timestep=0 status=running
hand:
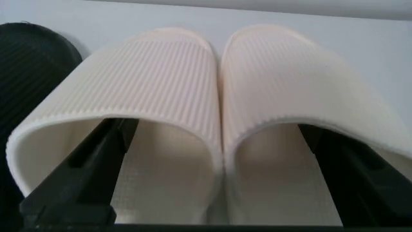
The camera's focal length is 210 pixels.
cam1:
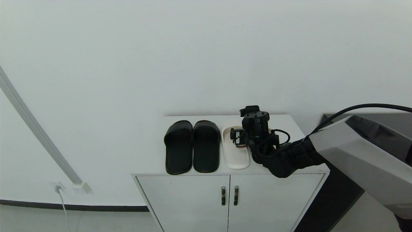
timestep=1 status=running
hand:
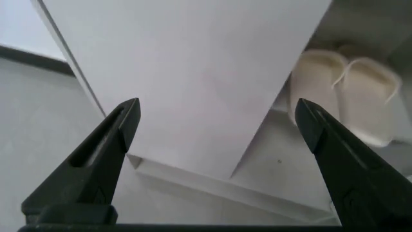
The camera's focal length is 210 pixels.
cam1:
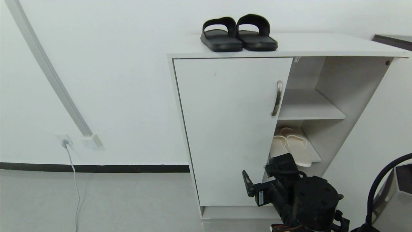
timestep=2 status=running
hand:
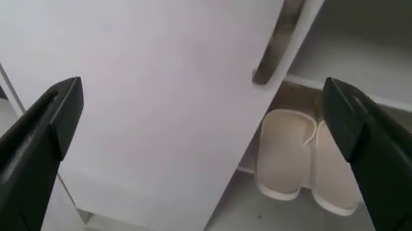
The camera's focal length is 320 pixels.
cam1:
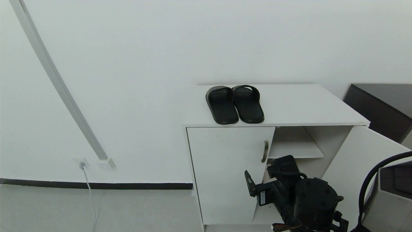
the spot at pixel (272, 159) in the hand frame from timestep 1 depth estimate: 49.9 cm
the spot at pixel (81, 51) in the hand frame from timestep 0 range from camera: 18.6 cm
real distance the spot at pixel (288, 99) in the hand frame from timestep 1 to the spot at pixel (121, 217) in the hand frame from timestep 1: 49.3 cm
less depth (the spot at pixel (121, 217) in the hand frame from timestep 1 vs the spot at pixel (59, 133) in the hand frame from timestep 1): the spot at pixel (121, 217) in the hand frame from timestep 1
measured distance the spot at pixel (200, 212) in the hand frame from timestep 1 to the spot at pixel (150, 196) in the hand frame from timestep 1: 13.8 cm
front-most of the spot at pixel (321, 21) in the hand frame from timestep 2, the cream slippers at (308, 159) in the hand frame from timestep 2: the spot at pixel (321, 21) in the hand frame from timestep 2
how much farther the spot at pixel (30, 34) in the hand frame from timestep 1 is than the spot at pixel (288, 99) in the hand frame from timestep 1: 15.6 cm
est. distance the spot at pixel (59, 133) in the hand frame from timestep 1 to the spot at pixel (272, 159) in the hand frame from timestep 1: 65.1 cm
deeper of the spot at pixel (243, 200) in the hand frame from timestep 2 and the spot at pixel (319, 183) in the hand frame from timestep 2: the spot at pixel (243, 200) in the hand frame from timestep 2
